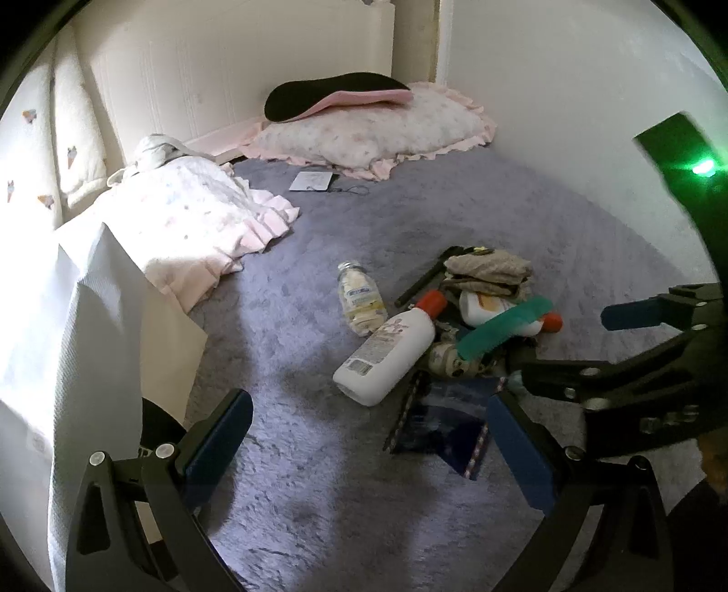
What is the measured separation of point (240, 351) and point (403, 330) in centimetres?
17.2

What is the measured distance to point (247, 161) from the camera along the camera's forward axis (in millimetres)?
622

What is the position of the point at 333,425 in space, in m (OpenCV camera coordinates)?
(-0.031, 0.102, 0.232)

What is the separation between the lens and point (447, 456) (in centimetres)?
20.3

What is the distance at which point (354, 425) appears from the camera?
233 millimetres

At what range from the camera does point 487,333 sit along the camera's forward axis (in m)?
0.256

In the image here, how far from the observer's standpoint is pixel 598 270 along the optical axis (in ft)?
1.281

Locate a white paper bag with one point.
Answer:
[91, 319]

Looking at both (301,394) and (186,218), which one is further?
(186,218)

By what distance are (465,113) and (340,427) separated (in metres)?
0.895

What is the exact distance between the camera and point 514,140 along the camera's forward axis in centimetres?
70.3

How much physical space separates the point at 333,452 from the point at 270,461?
5.6cm

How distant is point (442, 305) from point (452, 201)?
0.288 m

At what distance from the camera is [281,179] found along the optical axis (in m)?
0.532

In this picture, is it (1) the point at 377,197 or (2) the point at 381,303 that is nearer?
(2) the point at 381,303

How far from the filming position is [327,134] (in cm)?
52.3

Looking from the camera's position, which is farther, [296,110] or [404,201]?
[296,110]

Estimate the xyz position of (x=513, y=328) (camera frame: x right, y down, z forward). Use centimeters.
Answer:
(15.2, 2.0, 26.5)
